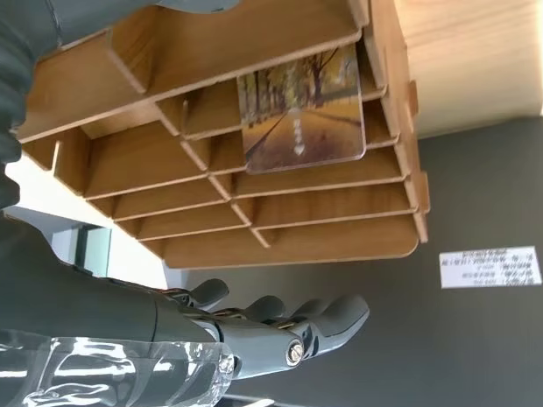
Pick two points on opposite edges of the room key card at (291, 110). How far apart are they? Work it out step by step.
Real span ~ 6.1 cm
Endpoints: (239, 117), (361, 101)
Span in the image = sqrt((361 - 239)**2 + (117 - 101)**2) = 123 px
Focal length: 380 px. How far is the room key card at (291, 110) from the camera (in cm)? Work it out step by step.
Distance from the camera = focal length * real span / span in the image = 380 * 6.1 / 123 = 18.8 cm
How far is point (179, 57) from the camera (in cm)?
18.5
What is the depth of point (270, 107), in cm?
18.4
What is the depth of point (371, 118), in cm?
18.6
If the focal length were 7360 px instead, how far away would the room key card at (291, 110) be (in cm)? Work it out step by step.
Distance from the camera = focal length * real span / span in the image = 7360 * 6.1 / 123 = 365.0 cm
